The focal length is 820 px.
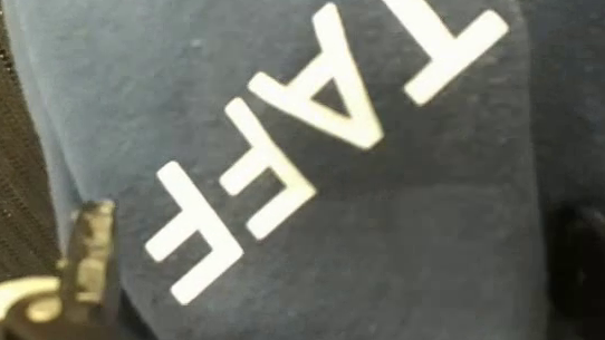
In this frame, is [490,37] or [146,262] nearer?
[490,37]

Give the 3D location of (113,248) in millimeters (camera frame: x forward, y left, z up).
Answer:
(136, 32, -13)

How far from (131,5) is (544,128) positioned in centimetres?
8.3

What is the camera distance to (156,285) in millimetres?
175

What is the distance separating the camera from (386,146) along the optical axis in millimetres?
153

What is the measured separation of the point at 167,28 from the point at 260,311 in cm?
6.0

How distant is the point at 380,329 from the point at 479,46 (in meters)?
0.057

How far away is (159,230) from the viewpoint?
0.172m

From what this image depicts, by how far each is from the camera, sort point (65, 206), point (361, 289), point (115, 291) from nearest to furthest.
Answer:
point (115, 291)
point (361, 289)
point (65, 206)

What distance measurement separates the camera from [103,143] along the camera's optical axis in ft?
0.565

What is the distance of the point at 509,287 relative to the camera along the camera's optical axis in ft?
0.507

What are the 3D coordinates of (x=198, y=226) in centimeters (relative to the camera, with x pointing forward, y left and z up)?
(17.0, 2.2, -1.2)

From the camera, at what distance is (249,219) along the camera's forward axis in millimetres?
166

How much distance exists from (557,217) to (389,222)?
0.030 m

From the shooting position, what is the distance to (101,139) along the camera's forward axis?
6.77 inches

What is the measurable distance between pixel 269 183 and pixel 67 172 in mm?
51

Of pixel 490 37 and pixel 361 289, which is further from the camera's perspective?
pixel 361 289

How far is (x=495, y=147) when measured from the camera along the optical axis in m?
0.148

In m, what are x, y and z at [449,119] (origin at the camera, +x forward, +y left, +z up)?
(0.148, -0.025, 0.009)

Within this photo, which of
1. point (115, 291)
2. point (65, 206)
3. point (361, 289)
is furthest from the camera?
point (65, 206)

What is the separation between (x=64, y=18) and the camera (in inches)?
6.76

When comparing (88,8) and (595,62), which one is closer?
(595,62)

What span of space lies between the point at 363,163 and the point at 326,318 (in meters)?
0.032
